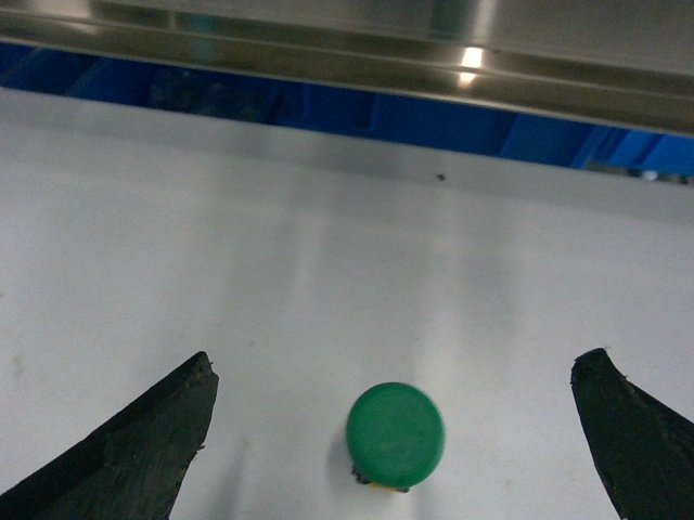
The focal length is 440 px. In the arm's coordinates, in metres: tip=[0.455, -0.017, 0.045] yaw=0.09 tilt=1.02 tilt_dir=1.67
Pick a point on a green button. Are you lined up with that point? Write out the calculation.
Green button: at (396, 434)
Spot straight below the gripper: (383, 418)
Gap right in the image ≈ 0.005 m
Gap up in the image ≈ -0.005 m
Image right, in the arm's axes = (cos(yaw), sin(yaw)) = (cos(0.09), sin(0.09)) = (0.996, 0.090)
Image up, in the arm's axes = (-sin(yaw), cos(yaw)) = (-0.090, 0.996)
Move = gap right × image right + gap up × image up = 0.005 × (0.996, 0.090) + (-0.005) × (-0.090, 0.996) = (0.005, -0.005) m
New position = tip + move = (0.455, -0.017) + (0.005, -0.005) = (0.460, -0.022) m
Distance to move = √(0.005² + (-0.005)²) = 0.007 m
Lined up (within 0.02 m)? 0.007 < 0.02, so yes
